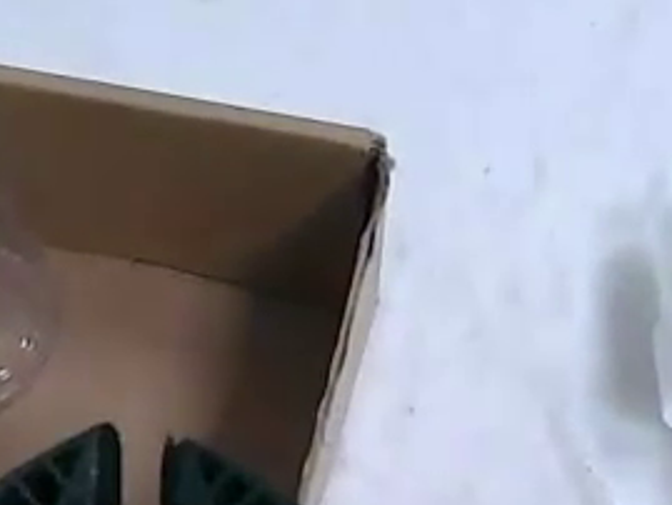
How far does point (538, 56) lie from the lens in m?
0.267

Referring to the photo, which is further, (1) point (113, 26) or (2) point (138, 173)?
(1) point (113, 26)

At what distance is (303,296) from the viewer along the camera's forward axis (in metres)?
0.230

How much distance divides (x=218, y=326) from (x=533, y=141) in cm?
7.9

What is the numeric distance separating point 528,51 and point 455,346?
7.6 cm

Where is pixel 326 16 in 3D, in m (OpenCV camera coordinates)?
(-0.003, -0.056, 0.277)

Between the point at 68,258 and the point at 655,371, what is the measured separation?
0.118 m

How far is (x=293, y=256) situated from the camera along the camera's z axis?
8.61 inches

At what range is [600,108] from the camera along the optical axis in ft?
0.848

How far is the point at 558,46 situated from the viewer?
26.8 cm

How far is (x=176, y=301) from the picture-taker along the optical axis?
23.2 cm

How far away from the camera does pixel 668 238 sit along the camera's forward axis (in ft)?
0.754

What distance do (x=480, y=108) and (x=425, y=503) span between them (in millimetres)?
93

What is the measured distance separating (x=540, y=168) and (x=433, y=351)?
0.049 m

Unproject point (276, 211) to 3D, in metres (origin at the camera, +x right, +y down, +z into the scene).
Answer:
(-0.011, -0.007, 0.207)

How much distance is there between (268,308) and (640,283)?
0.072 metres

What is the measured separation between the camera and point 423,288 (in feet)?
0.774

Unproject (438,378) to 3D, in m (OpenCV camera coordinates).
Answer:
(0.020, 0.025, 0.225)

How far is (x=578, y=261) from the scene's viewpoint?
0.781 feet

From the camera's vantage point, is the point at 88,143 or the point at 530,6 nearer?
the point at 88,143
